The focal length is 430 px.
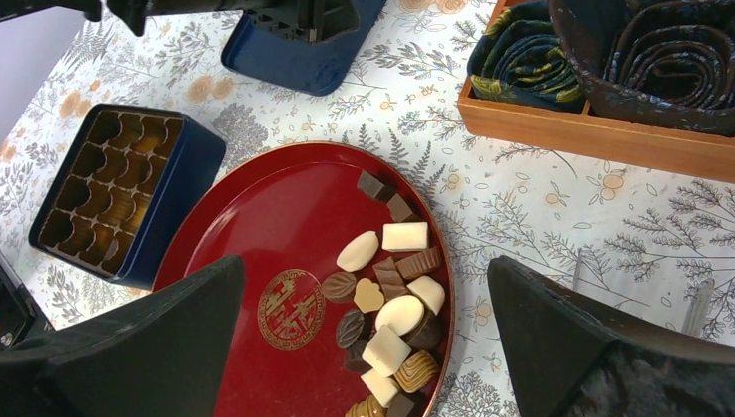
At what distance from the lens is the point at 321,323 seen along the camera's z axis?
36.2 centimetres

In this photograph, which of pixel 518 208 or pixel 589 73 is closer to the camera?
pixel 589 73

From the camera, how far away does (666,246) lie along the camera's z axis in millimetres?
282

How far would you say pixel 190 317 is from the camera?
10.5cm

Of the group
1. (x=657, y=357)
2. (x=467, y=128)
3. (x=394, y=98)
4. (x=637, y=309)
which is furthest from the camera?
(x=394, y=98)

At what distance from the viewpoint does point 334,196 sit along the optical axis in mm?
399

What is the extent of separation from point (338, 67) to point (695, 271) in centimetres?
35.4

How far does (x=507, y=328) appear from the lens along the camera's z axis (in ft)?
0.428

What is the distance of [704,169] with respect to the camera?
0.909 feet

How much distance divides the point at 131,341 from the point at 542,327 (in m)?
0.090

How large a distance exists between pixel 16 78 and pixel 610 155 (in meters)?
0.908

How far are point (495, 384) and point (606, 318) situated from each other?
23.4cm

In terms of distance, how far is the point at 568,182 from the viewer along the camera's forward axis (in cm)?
32.2

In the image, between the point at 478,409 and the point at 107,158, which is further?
the point at 107,158

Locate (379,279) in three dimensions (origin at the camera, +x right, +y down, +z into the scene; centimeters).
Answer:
(1.0, 5.5, 33.9)

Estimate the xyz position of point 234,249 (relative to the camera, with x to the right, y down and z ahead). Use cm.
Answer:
(-13.2, 4.1, 42.9)

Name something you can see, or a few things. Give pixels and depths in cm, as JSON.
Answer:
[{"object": "dark blue box", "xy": [121, 197], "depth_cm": 48.1}, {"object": "blue lid", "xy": [316, 57], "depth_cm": 47.2}, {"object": "wooden divided tray", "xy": [620, 137], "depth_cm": 28.1}, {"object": "red plate", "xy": [241, 217], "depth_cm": 43.9}]

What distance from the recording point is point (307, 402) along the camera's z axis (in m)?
0.345
